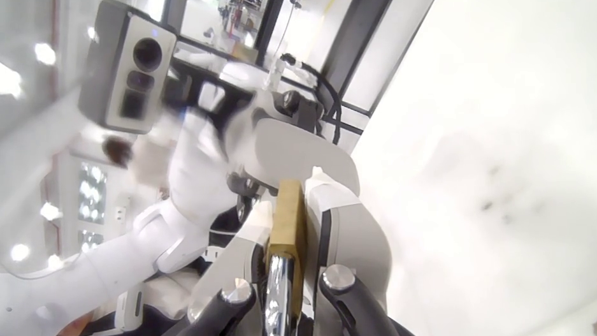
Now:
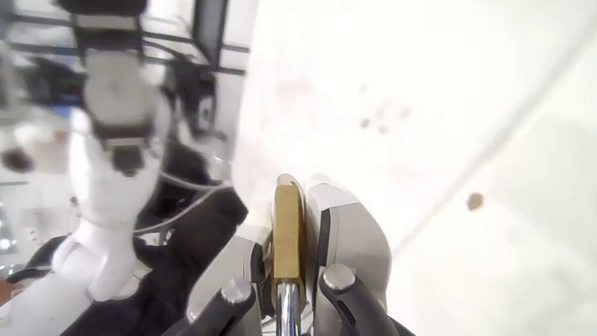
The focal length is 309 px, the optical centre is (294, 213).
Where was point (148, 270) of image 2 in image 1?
hidden
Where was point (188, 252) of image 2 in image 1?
hidden
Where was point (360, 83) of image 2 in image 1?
[491, 166]
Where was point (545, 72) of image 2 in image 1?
out of view
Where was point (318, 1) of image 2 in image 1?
[462, 80]
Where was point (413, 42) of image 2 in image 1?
[565, 140]
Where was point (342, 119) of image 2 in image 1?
[459, 195]
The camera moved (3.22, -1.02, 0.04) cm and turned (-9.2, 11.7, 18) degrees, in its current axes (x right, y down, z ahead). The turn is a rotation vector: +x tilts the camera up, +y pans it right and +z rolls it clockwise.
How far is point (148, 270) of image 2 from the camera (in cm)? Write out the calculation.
Match in image 1: hidden, so can't triangulate
Depth ≈ 107.1 cm
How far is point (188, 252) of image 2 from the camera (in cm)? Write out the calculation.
Match in image 1: hidden, so can't triangulate
Depth ≈ 113.7 cm
